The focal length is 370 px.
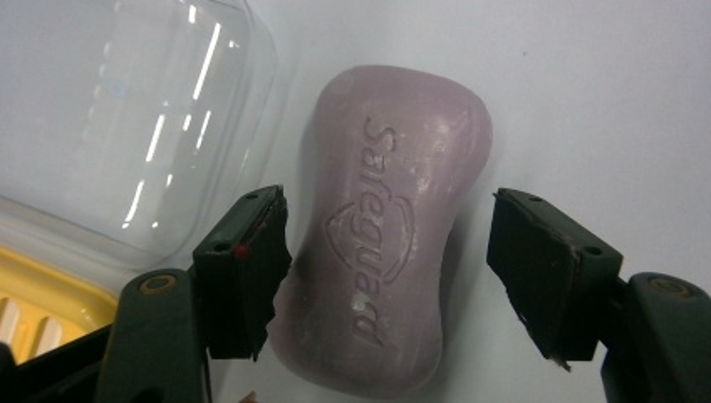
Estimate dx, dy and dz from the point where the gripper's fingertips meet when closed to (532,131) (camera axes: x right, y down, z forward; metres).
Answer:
(0.048, -0.030, 0.005)

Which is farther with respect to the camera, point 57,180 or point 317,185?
point 57,180

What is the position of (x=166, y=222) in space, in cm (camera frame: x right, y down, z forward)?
(-6.9, 0.8, 13.2)

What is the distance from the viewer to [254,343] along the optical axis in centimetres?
7.3

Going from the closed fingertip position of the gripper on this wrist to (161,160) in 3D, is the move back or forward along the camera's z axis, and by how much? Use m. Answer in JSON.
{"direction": "forward", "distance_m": 0.018}

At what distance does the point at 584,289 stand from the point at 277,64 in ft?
0.369

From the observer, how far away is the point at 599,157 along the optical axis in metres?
0.116

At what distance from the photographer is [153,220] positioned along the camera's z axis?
0.435ft

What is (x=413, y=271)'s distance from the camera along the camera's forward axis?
0.094m

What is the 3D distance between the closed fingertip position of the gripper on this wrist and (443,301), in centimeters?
3.4

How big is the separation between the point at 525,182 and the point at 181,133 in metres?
0.120

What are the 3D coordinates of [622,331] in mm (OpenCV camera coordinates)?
(46, 22, 62)

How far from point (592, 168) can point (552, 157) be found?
0.043 feet

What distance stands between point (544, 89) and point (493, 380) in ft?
0.319

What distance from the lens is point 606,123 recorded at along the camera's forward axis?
11.6 centimetres

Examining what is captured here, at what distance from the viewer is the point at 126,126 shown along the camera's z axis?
133 mm

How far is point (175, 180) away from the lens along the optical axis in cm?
13.2

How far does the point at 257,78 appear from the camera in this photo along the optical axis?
5.03 inches

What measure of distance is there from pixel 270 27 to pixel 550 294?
119mm

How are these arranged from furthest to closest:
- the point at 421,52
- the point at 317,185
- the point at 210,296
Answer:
1. the point at 421,52
2. the point at 317,185
3. the point at 210,296

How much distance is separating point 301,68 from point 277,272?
0.073 m

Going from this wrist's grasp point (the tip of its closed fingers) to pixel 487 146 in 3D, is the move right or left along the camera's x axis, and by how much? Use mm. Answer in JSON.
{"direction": "right", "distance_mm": 27}

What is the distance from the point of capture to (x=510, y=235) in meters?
0.088

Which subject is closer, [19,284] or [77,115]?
[19,284]

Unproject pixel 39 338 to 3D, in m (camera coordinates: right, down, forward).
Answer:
(-0.113, 0.049, 0.129)

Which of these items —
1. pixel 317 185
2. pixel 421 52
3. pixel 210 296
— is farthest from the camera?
pixel 421 52
